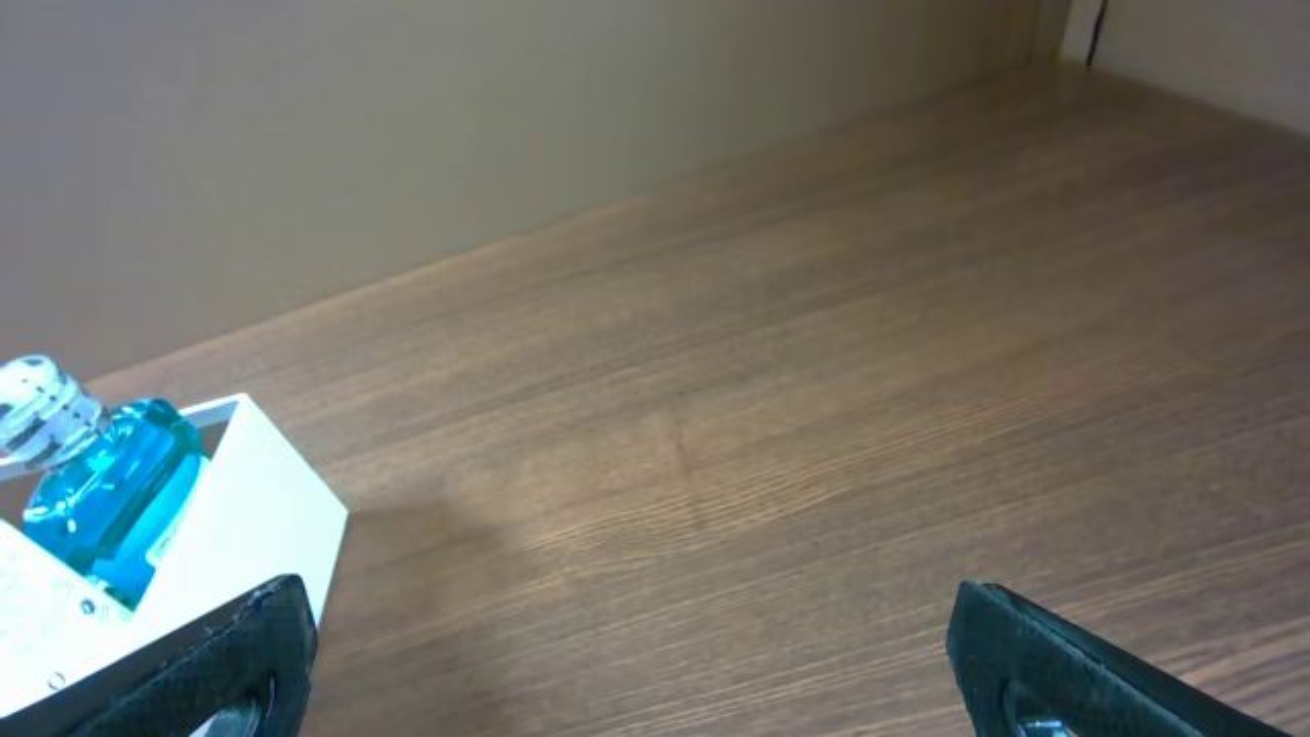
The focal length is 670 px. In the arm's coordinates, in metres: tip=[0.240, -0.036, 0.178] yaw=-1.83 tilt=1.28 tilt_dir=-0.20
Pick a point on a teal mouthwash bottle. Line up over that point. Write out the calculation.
Teal mouthwash bottle: at (119, 457)
Where the gripper would land: below the image
Offset right in the image ≈ -0.233 m
Offset up in the image ≈ 0.125 m
Image right, in the arm's axes = (cos(yaw), sin(yaw)) = (cos(-1.83), sin(-1.83)) = (-0.256, -0.967)
Image up, in the arm's axes = (-sin(yaw), cos(yaw)) = (0.967, -0.256)
Move = offset right × image right + offset up × image up = -0.233 × (-0.256, -0.967) + 0.125 × (0.967, -0.256) = (0.181, 0.193) m
Goal = tip + move = (0.240, -0.036) + (0.181, 0.193) = (0.421, 0.157) m
Distance to move = √(0.181² + 0.193²) = 0.265 m
Already lined up (within 0.02 m)? 0.265 ≥ 0.02, so no
